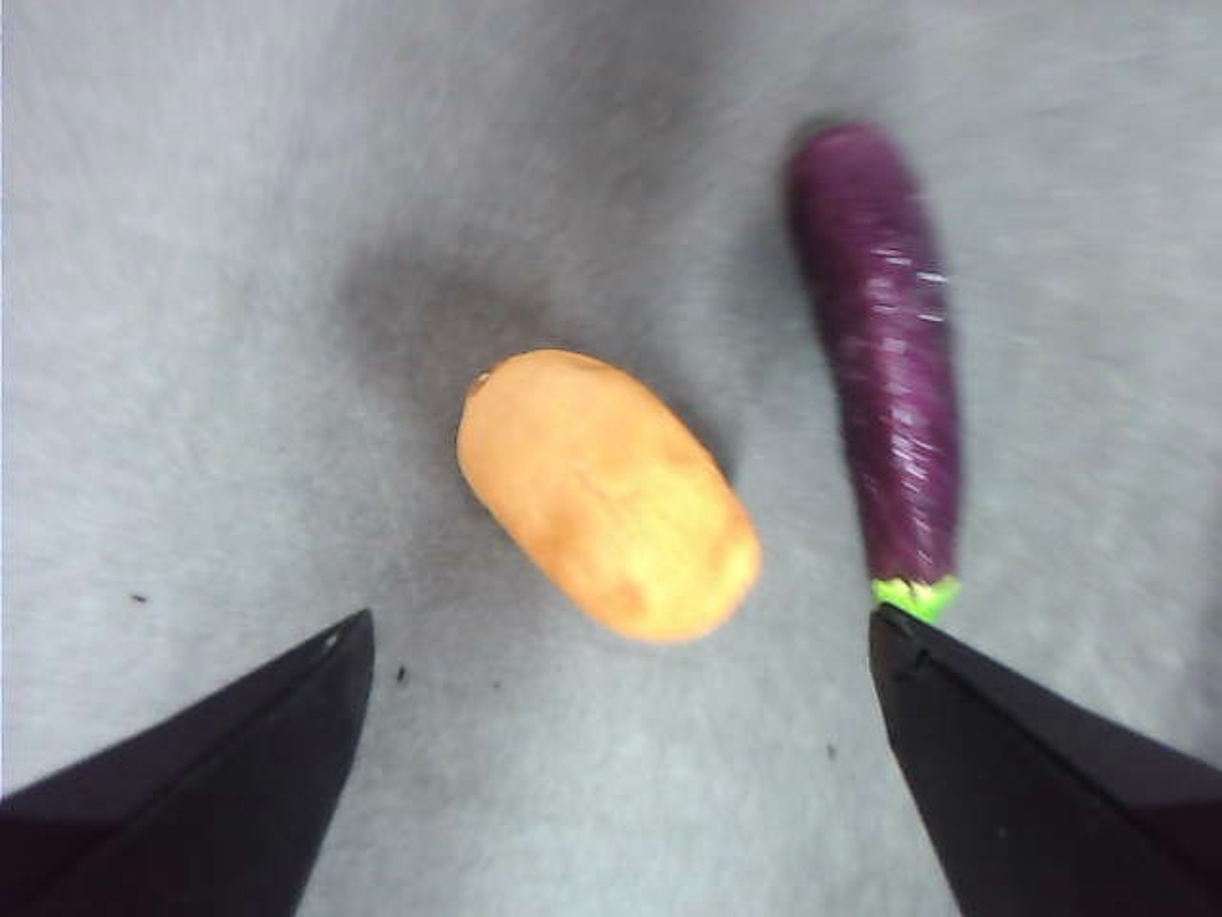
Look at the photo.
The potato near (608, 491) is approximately 55mm in width.
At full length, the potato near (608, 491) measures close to 96mm.
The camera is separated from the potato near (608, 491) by 218mm.
